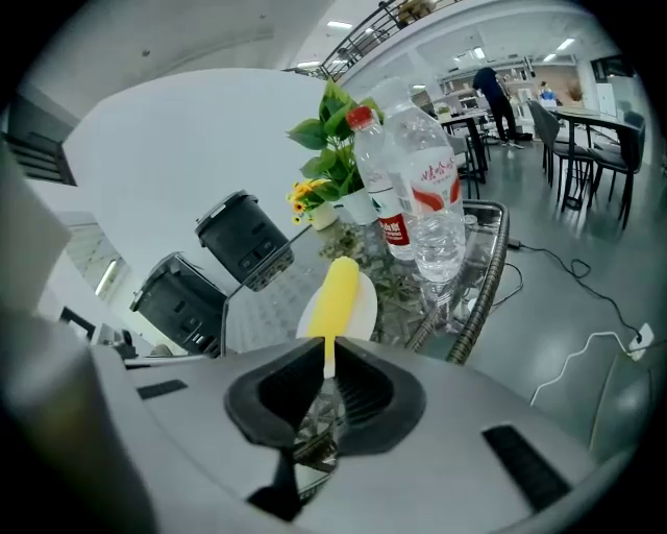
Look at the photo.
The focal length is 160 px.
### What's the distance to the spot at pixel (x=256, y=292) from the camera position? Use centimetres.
47 centimetres.

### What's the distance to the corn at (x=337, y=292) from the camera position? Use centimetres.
21 centimetres.

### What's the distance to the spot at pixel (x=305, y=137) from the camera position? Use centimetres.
25 centimetres.

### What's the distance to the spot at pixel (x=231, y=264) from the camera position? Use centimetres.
115 centimetres.

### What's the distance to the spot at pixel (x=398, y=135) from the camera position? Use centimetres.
11 centimetres.

